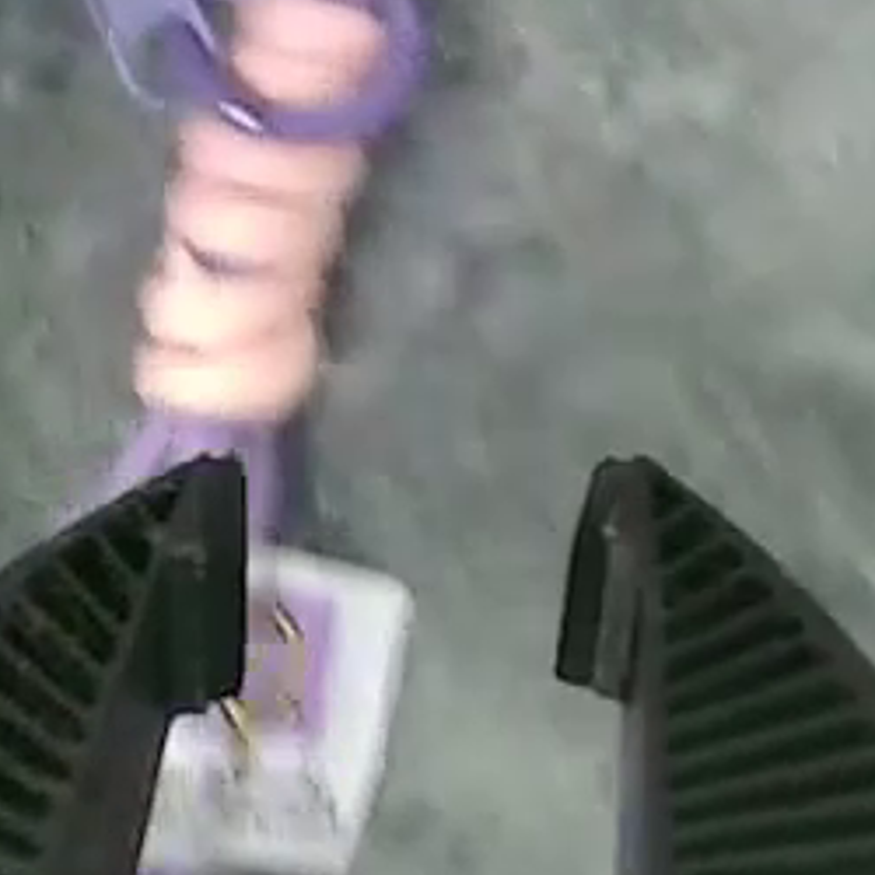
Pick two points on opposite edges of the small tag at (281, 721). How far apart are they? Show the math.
Real size ≈ 2.9 cm
Opposite edges: (251, 865), (316, 557)
Size in pixels = √((316 - 251)² + (865 - 557)²) = 315 px
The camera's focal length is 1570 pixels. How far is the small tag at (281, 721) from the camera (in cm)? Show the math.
Distance from the camera = focal length · real size / size in pixels = 1570 · 2.9 / 315 = 14.5 cm
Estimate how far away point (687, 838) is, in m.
0.089
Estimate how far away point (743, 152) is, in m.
0.152
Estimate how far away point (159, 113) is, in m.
0.154
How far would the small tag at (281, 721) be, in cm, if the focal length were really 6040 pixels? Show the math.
Distance from the camera = focal length · real size / size in pixels = 6040 · 2.9 / 315 = 55.6 cm
